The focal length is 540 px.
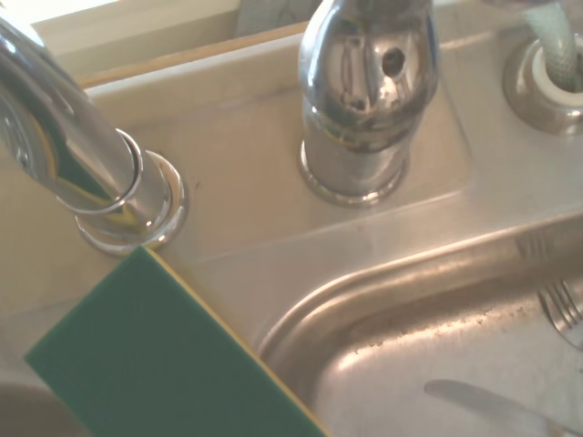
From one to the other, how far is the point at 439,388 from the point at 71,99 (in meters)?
0.181

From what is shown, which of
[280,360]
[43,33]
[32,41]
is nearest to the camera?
[32,41]

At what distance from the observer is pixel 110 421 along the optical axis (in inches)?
8.62

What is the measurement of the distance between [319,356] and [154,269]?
79 millimetres

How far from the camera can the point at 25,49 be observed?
147 millimetres

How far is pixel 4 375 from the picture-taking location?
0.759ft

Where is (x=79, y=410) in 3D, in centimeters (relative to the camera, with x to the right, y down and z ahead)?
(-8.8, 7.5, 22.0)

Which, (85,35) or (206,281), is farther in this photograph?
(85,35)

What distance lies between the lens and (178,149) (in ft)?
0.819

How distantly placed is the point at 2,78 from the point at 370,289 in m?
0.159

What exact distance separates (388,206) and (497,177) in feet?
0.167

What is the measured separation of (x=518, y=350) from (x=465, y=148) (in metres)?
0.092

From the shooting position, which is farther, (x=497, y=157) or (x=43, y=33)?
(x=43, y=33)

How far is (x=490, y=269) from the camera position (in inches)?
9.52

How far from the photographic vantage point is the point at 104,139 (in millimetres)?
183

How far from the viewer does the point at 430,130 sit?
0.251 metres

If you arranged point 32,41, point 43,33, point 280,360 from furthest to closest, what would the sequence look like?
point 43,33
point 280,360
point 32,41

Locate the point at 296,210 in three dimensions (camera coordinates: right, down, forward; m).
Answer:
(-0.001, -0.005, 0.245)

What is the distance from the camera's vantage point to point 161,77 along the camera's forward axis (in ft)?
0.844

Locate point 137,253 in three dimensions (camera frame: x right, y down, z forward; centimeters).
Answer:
(-6.8, 1.3, 23.0)

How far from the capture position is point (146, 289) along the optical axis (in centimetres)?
22.7

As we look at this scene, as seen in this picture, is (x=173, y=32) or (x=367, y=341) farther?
(x=173, y=32)
